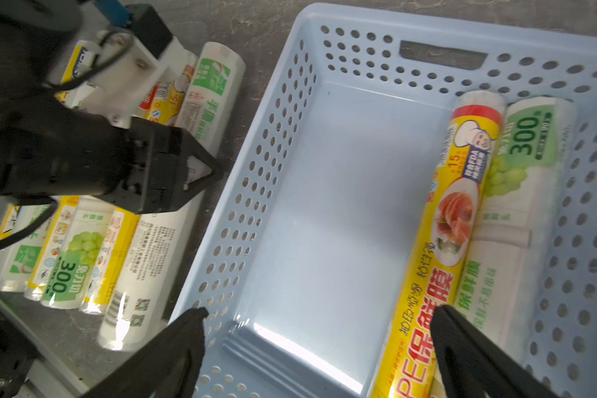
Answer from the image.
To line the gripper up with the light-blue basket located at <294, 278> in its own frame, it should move 24 mm left and 97 mm down.
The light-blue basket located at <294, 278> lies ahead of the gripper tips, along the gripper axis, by 121 mm.
